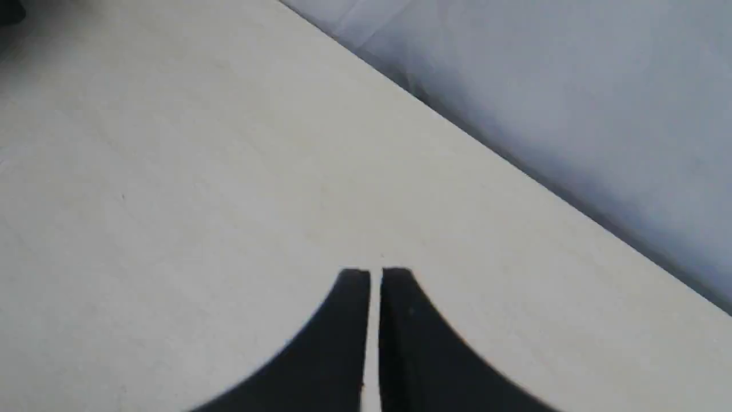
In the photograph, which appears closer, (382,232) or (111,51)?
(382,232)

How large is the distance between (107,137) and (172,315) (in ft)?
0.631

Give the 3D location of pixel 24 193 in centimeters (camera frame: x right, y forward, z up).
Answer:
(-29.9, 45.0, 0.0)

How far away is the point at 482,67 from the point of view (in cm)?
52.7

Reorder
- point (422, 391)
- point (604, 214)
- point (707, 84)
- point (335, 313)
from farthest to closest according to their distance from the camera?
1. point (604, 214)
2. point (707, 84)
3. point (335, 313)
4. point (422, 391)

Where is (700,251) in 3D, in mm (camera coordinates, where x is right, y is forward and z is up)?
(341, 526, -59)

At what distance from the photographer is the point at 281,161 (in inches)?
20.21

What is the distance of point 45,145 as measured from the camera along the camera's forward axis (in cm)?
47.7

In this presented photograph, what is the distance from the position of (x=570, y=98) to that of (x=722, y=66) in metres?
0.127

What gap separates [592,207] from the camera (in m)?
0.572

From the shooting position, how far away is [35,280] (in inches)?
16.32

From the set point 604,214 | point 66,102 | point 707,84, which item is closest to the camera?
point 707,84

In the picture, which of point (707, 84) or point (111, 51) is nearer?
point (707, 84)

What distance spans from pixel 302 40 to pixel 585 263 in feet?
1.299

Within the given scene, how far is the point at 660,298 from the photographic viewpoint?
0.511 metres

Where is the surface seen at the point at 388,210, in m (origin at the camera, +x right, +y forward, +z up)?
(0.022, 0.506, -0.017)

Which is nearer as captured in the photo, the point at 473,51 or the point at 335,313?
the point at 335,313

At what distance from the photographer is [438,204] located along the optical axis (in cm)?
52.0

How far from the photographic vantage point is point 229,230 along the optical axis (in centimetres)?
46.6

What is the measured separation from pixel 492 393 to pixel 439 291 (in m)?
0.413

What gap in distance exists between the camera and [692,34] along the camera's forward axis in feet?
1.276

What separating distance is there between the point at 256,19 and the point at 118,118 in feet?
0.662

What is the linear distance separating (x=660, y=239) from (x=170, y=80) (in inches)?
21.43
